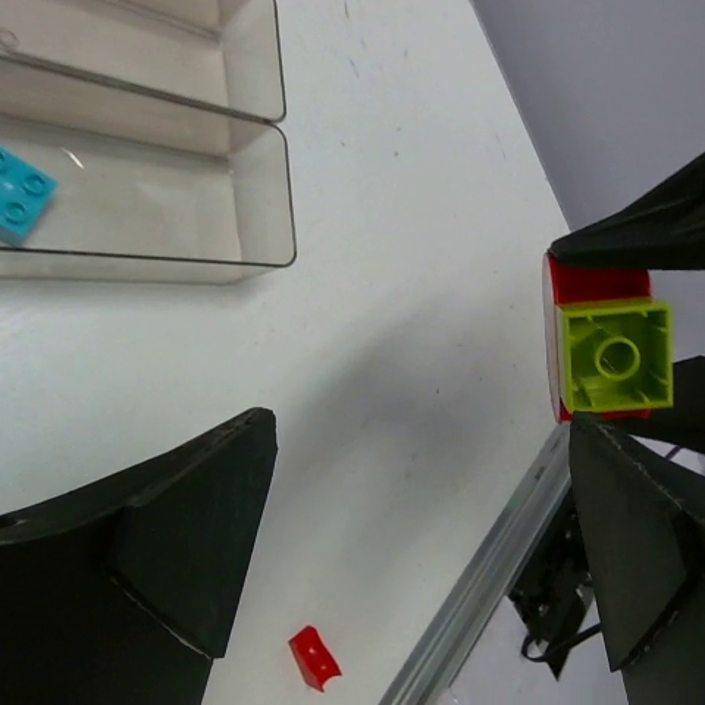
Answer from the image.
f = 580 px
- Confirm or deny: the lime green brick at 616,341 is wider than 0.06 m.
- No.
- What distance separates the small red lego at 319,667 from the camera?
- 0.349 m.
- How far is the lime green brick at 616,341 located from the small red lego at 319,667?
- 0.290 m.
